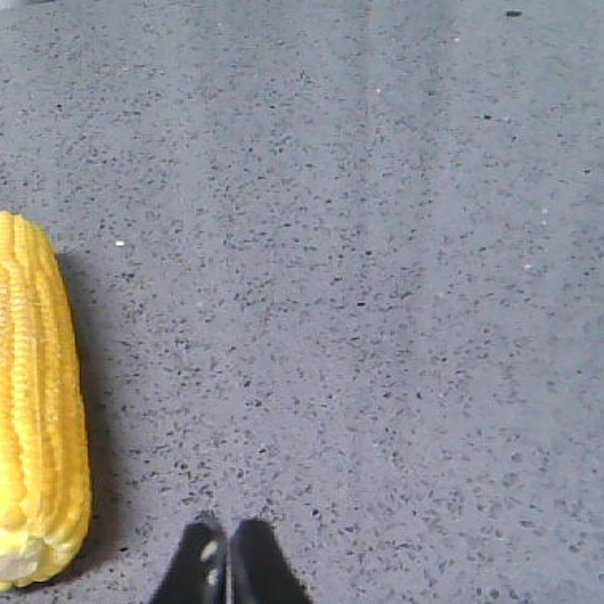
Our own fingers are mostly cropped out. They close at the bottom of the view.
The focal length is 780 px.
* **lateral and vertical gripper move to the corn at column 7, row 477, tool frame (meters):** left: 0.062; down: 0.040
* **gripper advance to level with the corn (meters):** 0.104
